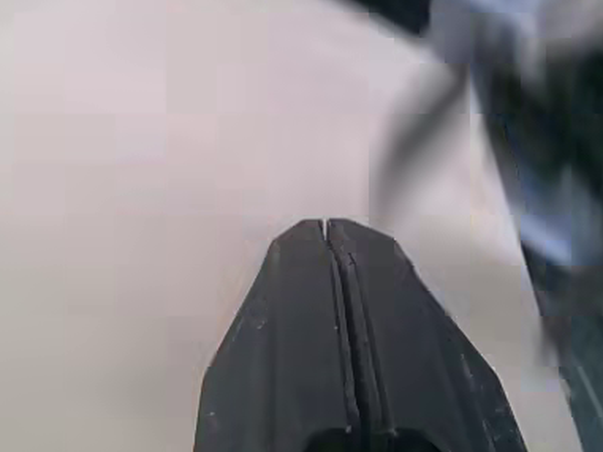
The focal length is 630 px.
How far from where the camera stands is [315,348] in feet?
0.218

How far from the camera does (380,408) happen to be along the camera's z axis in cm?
6.2

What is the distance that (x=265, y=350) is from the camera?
0.067 meters

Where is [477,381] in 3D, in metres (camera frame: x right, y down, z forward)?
(0.018, 0.016, 0.067)

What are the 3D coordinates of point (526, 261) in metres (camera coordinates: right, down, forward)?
(0.151, 0.024, 0.429)

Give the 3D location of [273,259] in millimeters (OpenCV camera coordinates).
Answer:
(-4, 4, 81)

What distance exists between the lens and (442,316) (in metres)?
0.074

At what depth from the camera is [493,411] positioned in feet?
0.211

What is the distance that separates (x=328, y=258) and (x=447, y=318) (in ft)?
0.053

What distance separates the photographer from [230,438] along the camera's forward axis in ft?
0.202

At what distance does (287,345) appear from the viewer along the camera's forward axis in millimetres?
67

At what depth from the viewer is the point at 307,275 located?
76 millimetres

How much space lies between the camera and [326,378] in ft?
0.209
